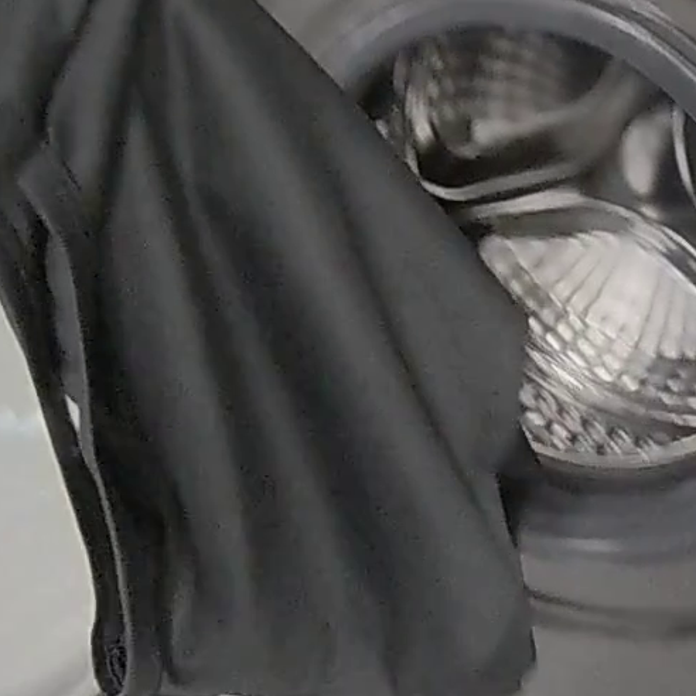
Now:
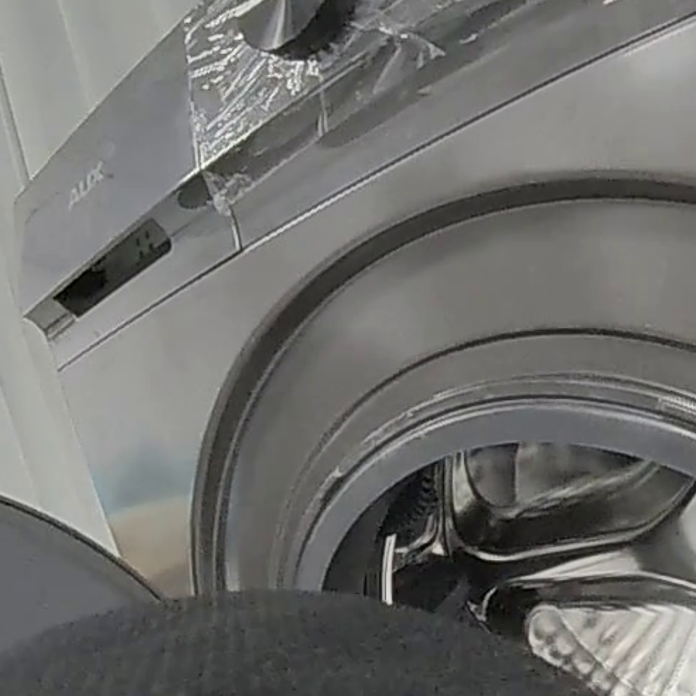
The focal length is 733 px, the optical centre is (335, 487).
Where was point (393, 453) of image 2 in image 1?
[361, 43]
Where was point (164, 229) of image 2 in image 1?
out of view
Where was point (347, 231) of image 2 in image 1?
out of view
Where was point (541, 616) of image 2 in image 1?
[490, 246]
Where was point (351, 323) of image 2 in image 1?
out of view
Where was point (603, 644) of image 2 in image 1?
[546, 273]
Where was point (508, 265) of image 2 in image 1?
out of view
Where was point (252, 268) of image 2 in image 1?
out of view
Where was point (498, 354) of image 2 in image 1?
out of view
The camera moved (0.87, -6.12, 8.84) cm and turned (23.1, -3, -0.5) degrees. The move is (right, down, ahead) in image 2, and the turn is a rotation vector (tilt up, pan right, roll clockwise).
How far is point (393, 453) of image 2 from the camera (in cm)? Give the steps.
Same point in image 1: (361, 43)
Lens distortion: too large to triangulate
Depth ≈ 31.2 cm
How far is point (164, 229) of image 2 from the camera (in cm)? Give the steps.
Same point in image 1: out of view, so can't triangulate
Depth ≈ 35.3 cm
